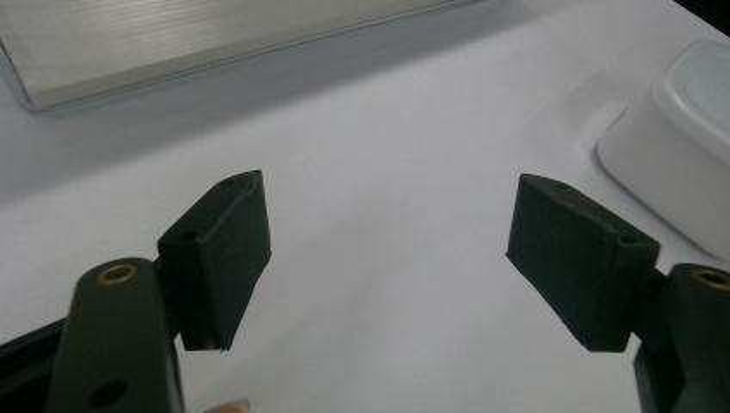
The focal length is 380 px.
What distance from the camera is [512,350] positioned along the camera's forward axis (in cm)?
17.9

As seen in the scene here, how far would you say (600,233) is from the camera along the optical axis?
7.7 cm

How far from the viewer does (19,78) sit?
0.590 ft

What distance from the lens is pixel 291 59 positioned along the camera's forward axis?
249mm

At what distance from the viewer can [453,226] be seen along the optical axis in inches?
8.26

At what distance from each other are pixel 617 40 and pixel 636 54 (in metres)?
0.023

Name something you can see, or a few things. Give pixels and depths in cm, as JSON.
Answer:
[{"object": "container", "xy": [680, 147], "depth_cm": 21.9}]

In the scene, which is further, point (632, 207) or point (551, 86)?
point (551, 86)

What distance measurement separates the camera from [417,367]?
165 mm

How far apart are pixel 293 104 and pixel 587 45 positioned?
29.5 centimetres

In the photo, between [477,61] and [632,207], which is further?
[477,61]

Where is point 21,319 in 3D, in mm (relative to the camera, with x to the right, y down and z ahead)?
(-130, 43, 140)

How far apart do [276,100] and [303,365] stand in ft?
0.499

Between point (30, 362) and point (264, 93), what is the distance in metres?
0.190

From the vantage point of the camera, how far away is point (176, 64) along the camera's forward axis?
0.211 m

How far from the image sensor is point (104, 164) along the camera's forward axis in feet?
0.592

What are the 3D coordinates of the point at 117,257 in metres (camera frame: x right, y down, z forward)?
(-0.107, 0.022, 0.160)

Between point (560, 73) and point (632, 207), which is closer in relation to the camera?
point (632, 207)
